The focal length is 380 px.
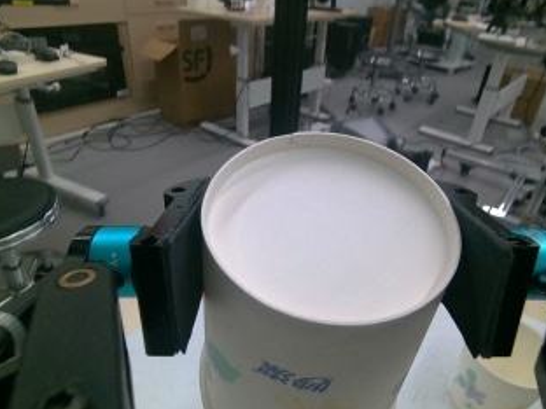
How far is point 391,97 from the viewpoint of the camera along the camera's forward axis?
10.531 feet

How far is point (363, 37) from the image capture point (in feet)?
11.579

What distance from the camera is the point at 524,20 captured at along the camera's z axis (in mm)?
1238

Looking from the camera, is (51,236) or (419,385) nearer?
(419,385)

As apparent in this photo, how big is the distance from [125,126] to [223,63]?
76.2 centimetres

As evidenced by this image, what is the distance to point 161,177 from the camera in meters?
1.967

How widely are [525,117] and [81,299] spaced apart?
344.3 centimetres

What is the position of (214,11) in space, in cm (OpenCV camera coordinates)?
(-30.9, -102.5, 200.6)

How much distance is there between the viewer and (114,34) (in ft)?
7.724

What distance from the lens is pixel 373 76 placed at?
3247 mm

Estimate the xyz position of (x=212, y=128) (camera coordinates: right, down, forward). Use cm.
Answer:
(-38.8, -49.3, 246.7)

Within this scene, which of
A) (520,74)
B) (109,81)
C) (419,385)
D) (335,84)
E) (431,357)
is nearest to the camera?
(419,385)

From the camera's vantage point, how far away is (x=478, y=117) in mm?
2319

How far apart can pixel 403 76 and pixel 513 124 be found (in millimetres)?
1100

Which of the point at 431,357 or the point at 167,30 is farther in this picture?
the point at 167,30

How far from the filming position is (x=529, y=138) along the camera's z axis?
2.605 meters

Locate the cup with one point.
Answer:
[322,273]

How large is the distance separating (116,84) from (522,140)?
277.0cm
